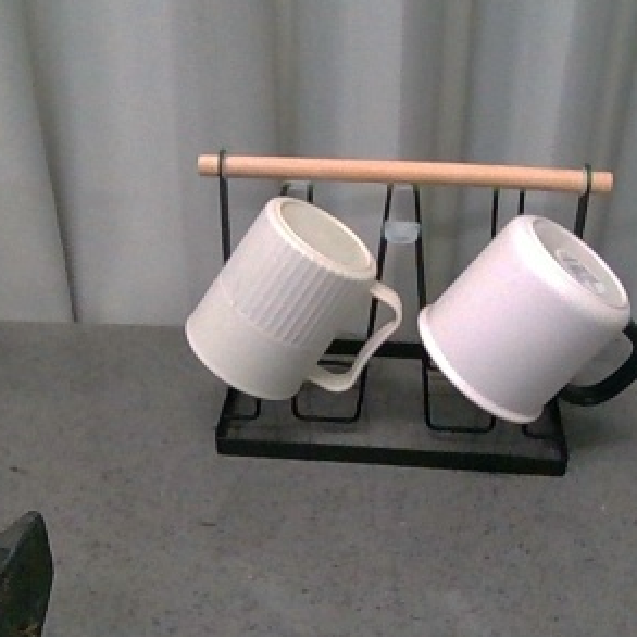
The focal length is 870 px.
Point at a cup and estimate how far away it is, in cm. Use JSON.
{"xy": [296, 281], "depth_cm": 47.6}
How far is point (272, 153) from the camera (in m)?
0.642
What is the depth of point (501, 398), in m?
0.486
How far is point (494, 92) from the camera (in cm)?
63.6
